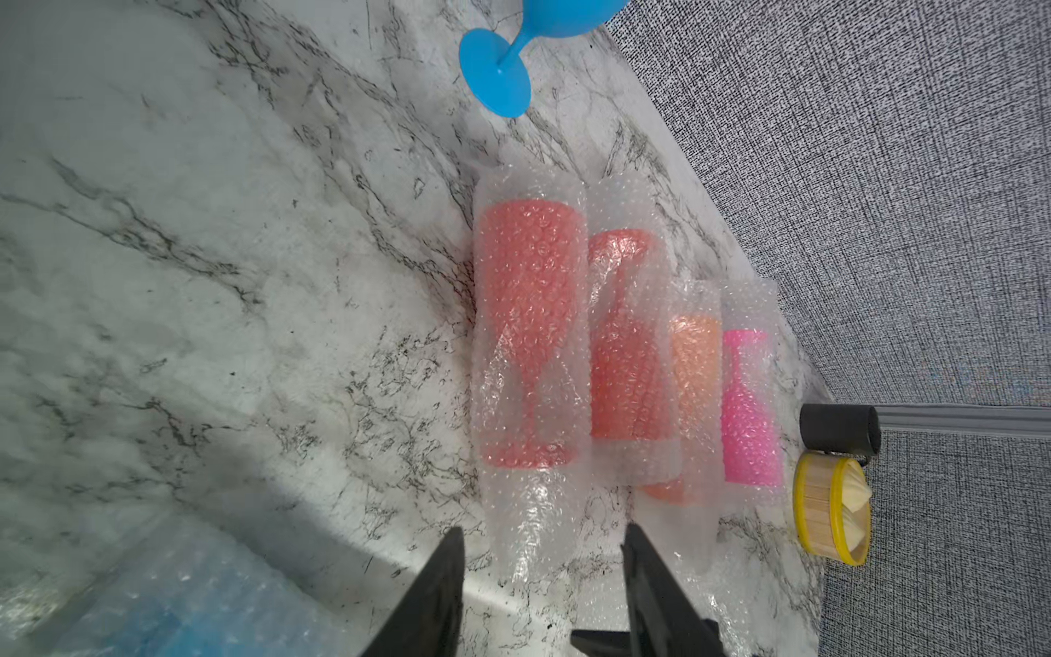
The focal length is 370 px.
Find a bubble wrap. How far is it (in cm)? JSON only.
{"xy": [531, 400], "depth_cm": 24.1}
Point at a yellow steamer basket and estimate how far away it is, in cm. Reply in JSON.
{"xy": [819, 507], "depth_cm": 58.3}
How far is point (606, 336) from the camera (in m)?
0.309
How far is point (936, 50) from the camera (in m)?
0.387
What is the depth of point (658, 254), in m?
0.328
